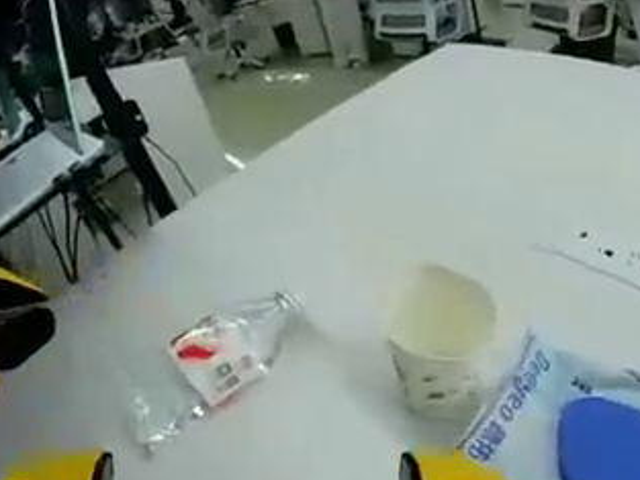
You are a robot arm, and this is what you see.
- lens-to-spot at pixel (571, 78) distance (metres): 0.655
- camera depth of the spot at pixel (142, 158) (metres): 0.645
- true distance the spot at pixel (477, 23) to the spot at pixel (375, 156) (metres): 3.341
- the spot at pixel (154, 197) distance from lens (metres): 0.683
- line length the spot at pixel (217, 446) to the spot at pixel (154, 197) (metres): 0.501
